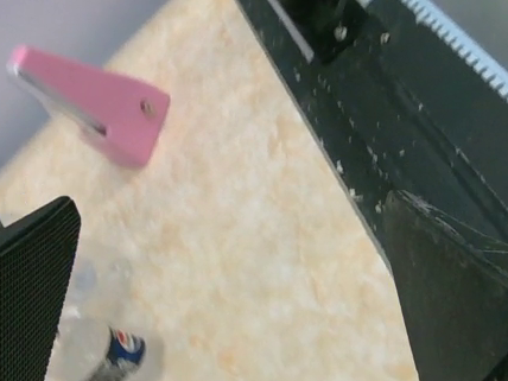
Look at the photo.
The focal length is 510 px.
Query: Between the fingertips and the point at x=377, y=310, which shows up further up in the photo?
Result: The fingertips are further up in the photo.
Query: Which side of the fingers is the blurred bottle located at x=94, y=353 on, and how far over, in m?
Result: 0.125 meters left to line up with the blurred bottle located at x=94, y=353.
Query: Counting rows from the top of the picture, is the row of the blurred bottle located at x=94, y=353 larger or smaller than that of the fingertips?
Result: The row number is larger for the blurred bottle located at x=94, y=353.
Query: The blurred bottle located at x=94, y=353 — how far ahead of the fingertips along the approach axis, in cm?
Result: Approximately 6.7 centimeters.
